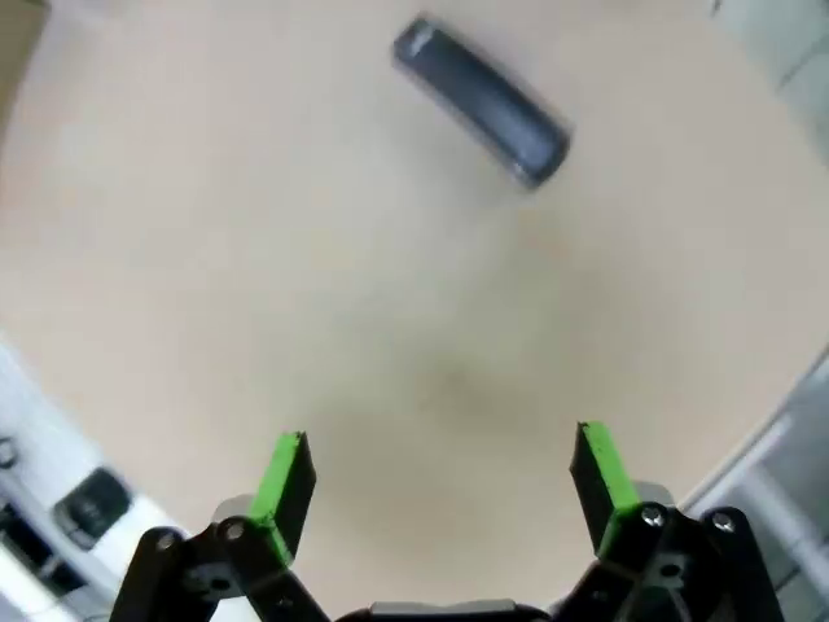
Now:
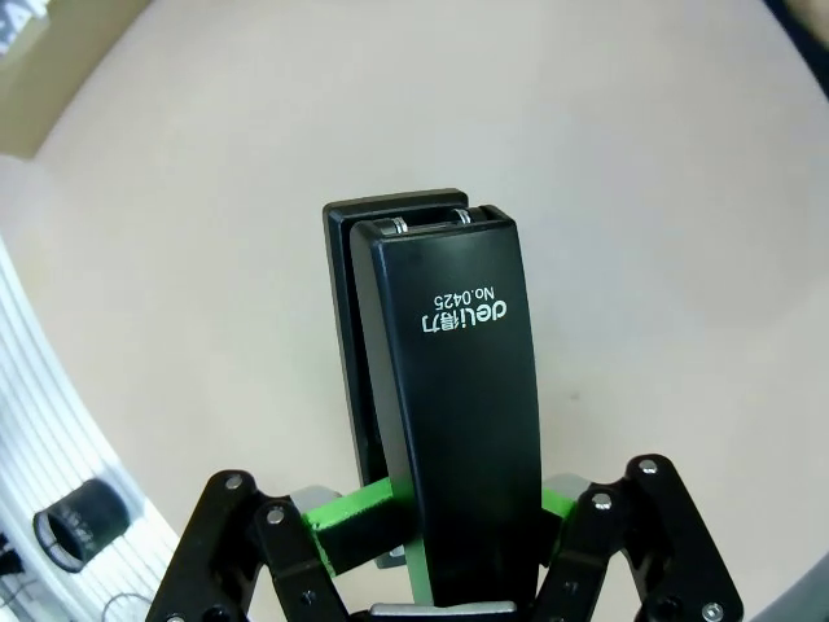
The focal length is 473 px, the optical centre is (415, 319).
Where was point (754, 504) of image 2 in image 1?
[621, 374]
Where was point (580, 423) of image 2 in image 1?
[382, 320]
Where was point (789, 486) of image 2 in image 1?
[665, 349]
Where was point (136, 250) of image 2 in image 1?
[47, 275]
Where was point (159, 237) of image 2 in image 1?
[57, 261]
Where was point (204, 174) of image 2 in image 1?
[70, 205]
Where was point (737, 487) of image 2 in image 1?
[589, 358]
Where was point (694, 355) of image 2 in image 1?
[480, 233]
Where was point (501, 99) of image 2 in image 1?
[243, 69]
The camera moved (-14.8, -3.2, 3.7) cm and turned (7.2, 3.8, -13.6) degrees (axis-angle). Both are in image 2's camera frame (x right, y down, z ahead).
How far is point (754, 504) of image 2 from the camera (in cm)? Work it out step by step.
Same point in image 1: (621, 374)
Lens distortion: too large to triangulate
Depth ≈ 27.1 cm
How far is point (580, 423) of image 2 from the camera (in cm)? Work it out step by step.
Same point in image 1: (382, 320)
Lens distortion: too large to triangulate
Depth ≈ 27.3 cm
